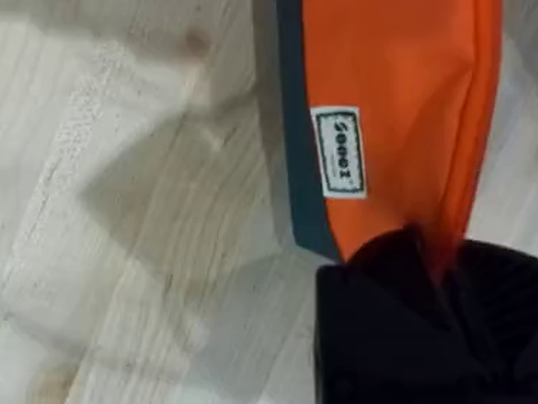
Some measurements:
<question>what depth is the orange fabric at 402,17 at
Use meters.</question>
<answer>Its depth is about 0.168 m.</answer>
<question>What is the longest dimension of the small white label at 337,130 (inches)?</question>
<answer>Approximately 1.4 in.</answer>
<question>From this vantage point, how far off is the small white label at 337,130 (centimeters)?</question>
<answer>About 20.4 cm from the camera.</answer>
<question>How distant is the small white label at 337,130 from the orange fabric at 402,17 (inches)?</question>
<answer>About 2.0 in.</answer>
